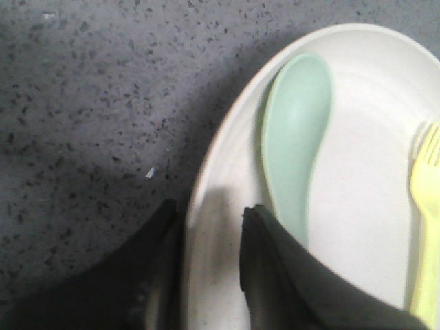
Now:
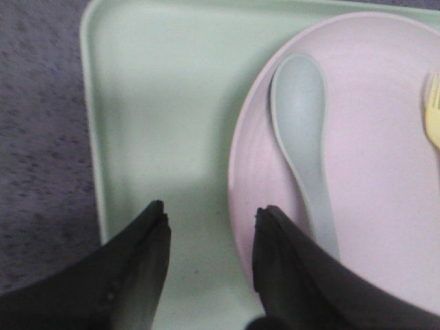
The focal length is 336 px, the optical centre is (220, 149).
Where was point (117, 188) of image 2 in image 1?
out of view
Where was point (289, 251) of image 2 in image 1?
on the gripper
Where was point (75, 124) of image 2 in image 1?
out of view
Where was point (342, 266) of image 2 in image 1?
on the gripper
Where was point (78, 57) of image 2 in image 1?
out of view
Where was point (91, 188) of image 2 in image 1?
out of view
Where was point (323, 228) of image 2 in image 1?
out of view
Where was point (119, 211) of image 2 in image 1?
out of view
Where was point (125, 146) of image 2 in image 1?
out of view
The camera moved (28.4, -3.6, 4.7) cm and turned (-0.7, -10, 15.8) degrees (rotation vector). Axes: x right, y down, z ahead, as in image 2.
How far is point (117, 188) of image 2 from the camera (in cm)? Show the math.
Same point in image 1: out of view, so can't triangulate
Depth ≈ 16.5 cm
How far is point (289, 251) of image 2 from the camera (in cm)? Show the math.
Same point in image 1: it moves with the camera, so can't triangulate
Depth ≈ 9.1 cm
